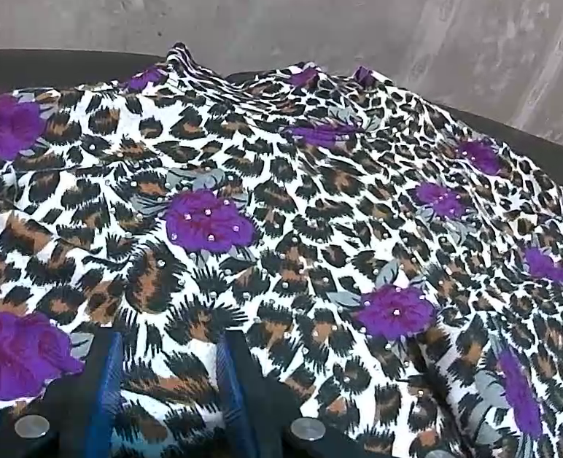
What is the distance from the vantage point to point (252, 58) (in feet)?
1.088

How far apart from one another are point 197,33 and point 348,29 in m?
0.121

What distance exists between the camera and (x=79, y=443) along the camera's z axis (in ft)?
0.222

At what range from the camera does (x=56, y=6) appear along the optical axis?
0.834 feet

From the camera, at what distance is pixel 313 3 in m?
0.310

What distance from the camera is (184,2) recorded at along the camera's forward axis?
0.284 metres

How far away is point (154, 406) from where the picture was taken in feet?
0.344

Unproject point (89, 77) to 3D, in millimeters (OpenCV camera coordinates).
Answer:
(-117, -95, 247)

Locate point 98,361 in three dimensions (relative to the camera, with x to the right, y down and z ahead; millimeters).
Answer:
(-41, 31, 94)

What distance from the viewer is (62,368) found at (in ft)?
0.349

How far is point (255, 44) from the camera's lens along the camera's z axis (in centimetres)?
32.4

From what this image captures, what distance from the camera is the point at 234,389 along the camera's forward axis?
9.6 centimetres

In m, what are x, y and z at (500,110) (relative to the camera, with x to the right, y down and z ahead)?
(0.244, -0.121, 0.431)
